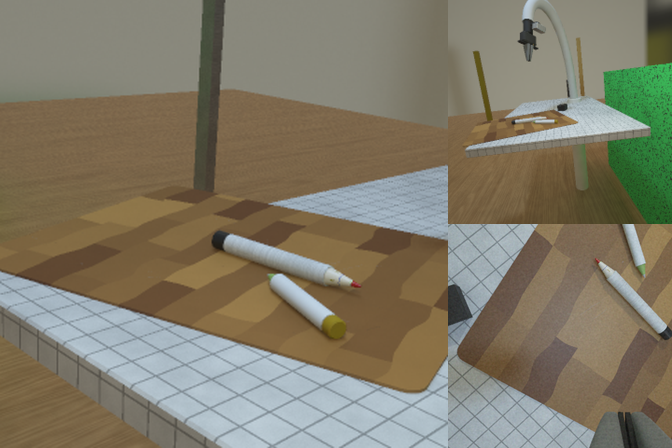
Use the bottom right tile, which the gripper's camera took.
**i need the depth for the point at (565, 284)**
36.5 centimeters

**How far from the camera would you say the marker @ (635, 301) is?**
36.1 centimeters

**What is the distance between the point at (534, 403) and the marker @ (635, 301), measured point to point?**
18.6 centimeters

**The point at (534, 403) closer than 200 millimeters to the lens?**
No

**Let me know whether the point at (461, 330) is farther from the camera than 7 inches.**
Yes

